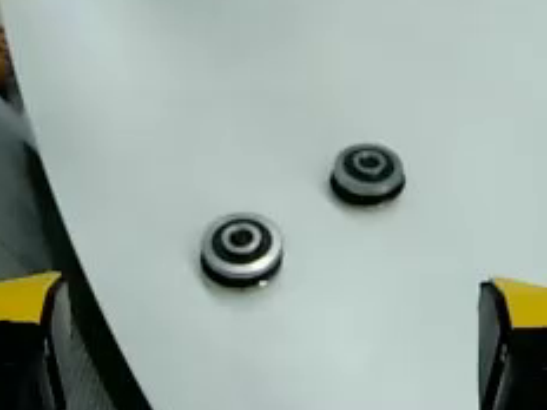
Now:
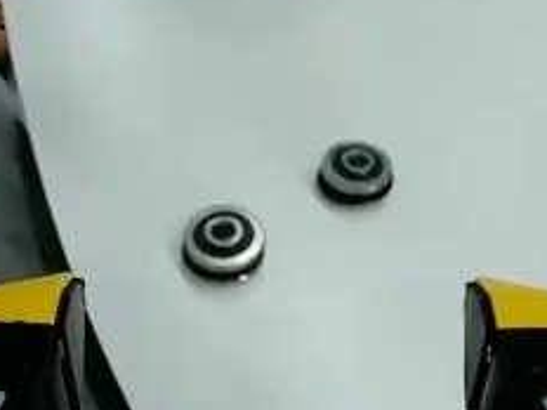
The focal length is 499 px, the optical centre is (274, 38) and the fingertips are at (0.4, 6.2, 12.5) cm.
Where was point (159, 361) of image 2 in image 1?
[182, 370]
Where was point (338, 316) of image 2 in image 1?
[356, 318]
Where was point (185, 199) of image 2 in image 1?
[199, 209]
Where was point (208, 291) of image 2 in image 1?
[228, 298]
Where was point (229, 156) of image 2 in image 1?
[241, 165]
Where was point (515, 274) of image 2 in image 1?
[528, 275]
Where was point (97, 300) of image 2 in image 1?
[119, 313]
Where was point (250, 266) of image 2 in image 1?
[269, 272]
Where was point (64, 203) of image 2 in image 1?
[79, 220]
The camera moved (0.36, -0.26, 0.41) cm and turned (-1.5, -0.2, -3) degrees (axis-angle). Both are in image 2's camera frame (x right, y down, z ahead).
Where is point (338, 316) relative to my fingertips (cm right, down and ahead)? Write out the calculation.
In image 1: (356, 318)
Lens distortion: too large to triangulate
Estimated depth ≈ 21.6 cm
Right of the camera ≈ 3.1 cm
Down from the camera ≈ 13.7 cm
From the fingertips = (right, down, depth) - fingertips = (3.1, 13.7, 21.6) - (0.4, 6.2, 12.5) = (2.7, 7.5, 9.1) cm
Between the fingers? no
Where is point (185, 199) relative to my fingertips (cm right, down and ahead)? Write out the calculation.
In image 1: (199, 209)
Lens distortion: small
Without the rotation = (199, 209) rotated by (1.5, 0.2, 3) degrees = (193, 190)
Shift in y = 190 - 199 = -9 px, too small to triangulate
Estimated depth ≈ 28.1 cm
Right of the camera ≈ -5.3 cm
Down from the camera ≈ 9.5 cm
From the fingertips = (right, down, depth) - fingertips = (-5.3, 9.5, 28.1) - (0.4, 6.2, 12.5) = (-5.7, 3.3, 15.6) cm
Between the fingers? no
